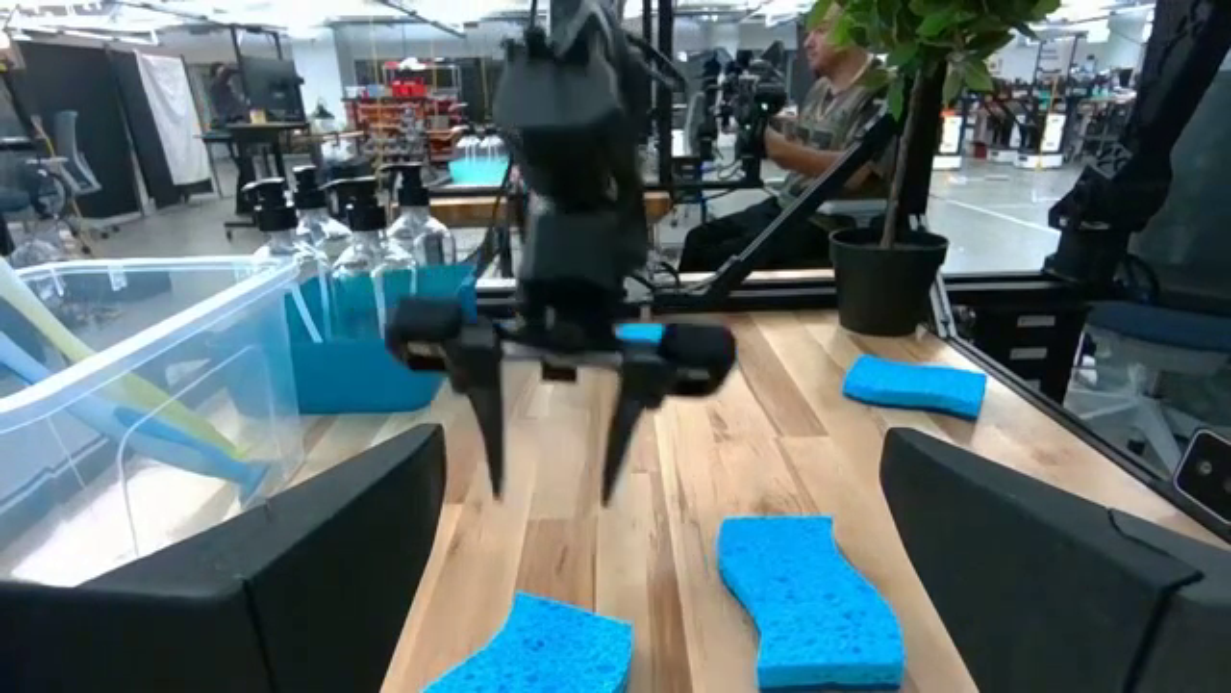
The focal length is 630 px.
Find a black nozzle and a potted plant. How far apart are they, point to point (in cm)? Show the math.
Black nozzle: at (266, 191), depth ≈ 51.8 cm
Potted plant: at (933, 35), depth ≈ 54.2 cm
Offset across the image ≈ 58.9 cm
Depth offset = 54.2 - 51.8 = 2.4 cm
Total distance = √(offset across the image² + depth offset²) = √(58.9² + 2.4²) = 58.9 cm
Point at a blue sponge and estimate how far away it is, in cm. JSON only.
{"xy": [828, 624], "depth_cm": 28.9}
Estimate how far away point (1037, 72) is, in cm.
398.1
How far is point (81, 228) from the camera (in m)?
4.076
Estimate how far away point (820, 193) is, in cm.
72.7
